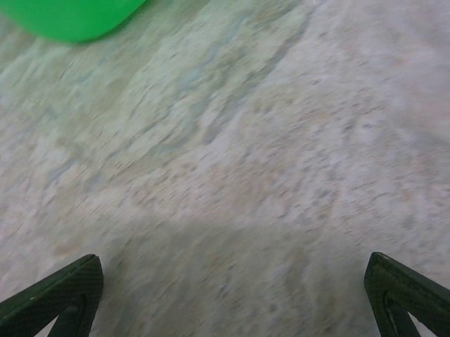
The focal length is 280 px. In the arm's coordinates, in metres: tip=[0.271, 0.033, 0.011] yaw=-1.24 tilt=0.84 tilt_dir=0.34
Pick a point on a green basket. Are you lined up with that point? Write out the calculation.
Green basket: pixel (71, 18)
Where the gripper would land, going straight down: (233, 269)
Offset right in the picture: about -0.070 m
Offset up in the picture: about 0.102 m
Picture right, in the arm's axes = (cos(yaw), sin(yaw)) = (cos(-1.24), sin(-1.24)) = (0.325, -0.946)
Picture up, in the arm's axes = (-sin(yaw), cos(yaw)) = (0.946, 0.325)
Move = offset right * picture right + offset up * picture up = -0.070 * (0.325, -0.946) + 0.102 * (0.946, 0.325) = (0.074, 0.099) m
Goal = tip + move = (0.271, 0.033) + (0.074, 0.099) = (0.345, 0.132) m
Length of the move = sqrt(0.074^2 + 0.099^2) = 0.124 m
Lined up (within 0.02 m)? 0.124 >= 0.02, so no
